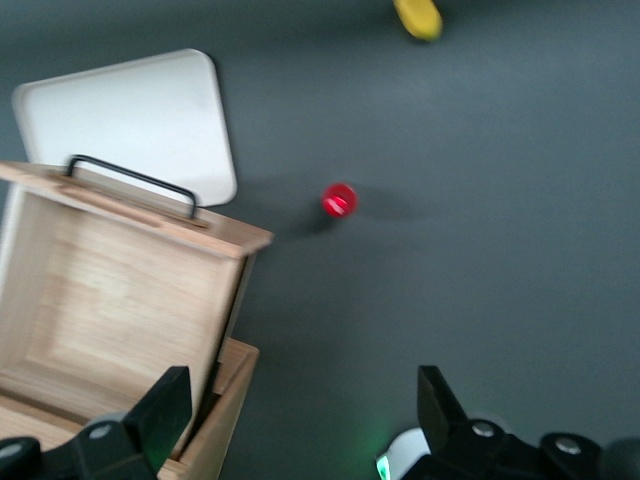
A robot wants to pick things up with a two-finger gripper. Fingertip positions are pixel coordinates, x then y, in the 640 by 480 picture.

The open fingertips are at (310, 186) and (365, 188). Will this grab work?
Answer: No

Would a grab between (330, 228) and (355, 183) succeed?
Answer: Yes

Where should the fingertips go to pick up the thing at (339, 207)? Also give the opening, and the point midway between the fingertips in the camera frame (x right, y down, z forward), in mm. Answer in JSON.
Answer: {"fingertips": [[310, 199], [367, 202]], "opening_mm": 90, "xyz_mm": [23, -63, 613]}

